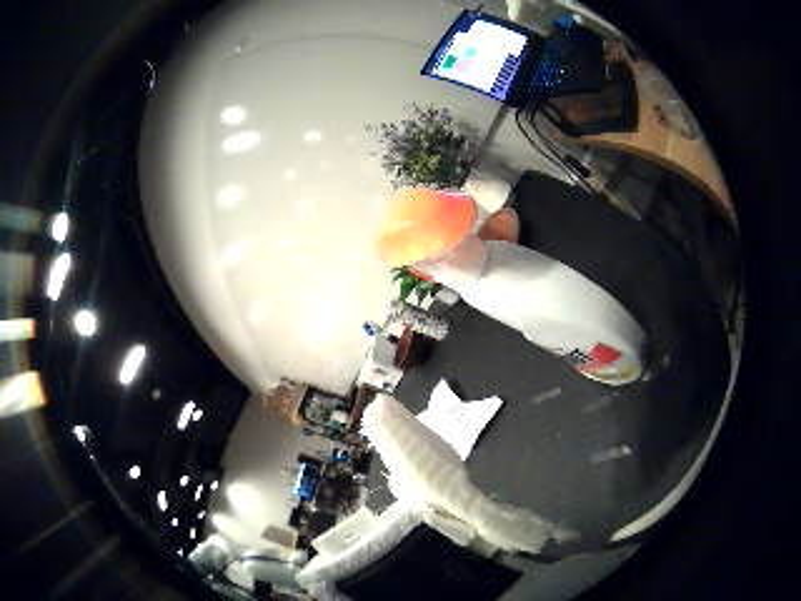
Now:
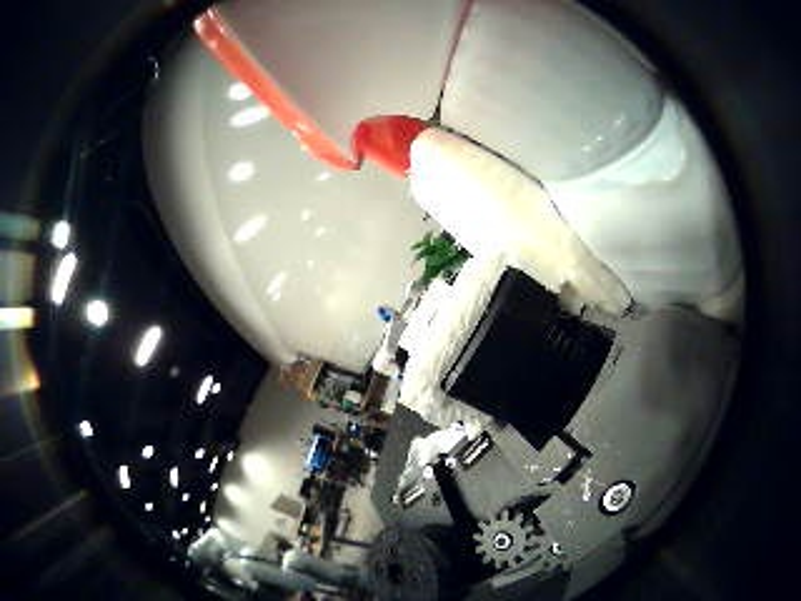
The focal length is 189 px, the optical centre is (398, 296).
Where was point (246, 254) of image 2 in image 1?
[234, 277]
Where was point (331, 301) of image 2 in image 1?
[315, 324]
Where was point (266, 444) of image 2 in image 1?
[251, 474]
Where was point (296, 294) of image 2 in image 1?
[282, 316]
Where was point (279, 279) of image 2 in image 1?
[263, 303]
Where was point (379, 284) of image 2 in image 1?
[360, 305]
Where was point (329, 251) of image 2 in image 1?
[315, 276]
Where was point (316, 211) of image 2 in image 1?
[301, 238]
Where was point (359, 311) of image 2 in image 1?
[341, 333]
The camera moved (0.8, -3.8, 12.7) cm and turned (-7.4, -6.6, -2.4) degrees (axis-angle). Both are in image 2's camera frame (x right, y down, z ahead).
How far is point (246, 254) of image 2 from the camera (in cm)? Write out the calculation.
Match in image 1: (234, 277)
Lens distortion: too large to triangulate
Depth ≈ 109.9 cm
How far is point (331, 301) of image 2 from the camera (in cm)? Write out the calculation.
Match in image 1: (315, 324)
Lens distortion: small
Corrected for the turn = (315, 324) rotated by (7.4, 6.6, 2.4) degrees = (340, 296)
Disparity in x = 340 - 331 = 9 px, too small to triangulate
Depth ≈ 119.8 cm
